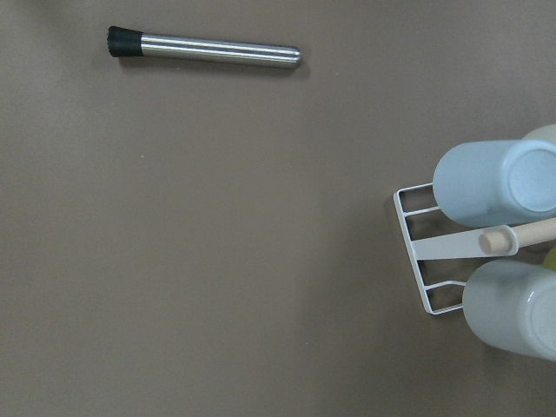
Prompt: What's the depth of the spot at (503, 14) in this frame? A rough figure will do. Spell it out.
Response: Forty-eight centimetres.

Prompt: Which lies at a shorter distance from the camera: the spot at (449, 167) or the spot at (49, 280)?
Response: The spot at (449, 167).

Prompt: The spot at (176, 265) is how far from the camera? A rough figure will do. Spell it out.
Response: Forty-one centimetres.

